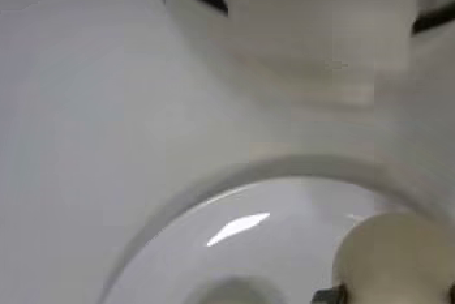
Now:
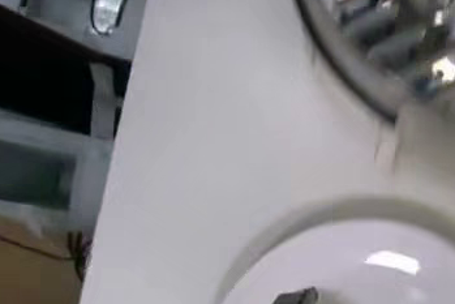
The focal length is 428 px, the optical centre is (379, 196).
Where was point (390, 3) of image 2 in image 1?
out of view
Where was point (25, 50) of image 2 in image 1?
out of view
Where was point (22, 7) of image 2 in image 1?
out of view
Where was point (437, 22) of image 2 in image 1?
out of view
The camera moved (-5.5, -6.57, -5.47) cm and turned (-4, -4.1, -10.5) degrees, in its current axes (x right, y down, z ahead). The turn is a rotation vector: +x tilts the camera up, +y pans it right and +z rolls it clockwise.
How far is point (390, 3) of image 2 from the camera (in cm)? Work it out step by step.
Same point in image 1: out of view, so can't triangulate
Depth by eye ~ 30.3 cm
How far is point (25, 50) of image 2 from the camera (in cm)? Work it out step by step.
Same point in image 1: out of view, so can't triangulate
Depth by eye ~ 72.8 cm
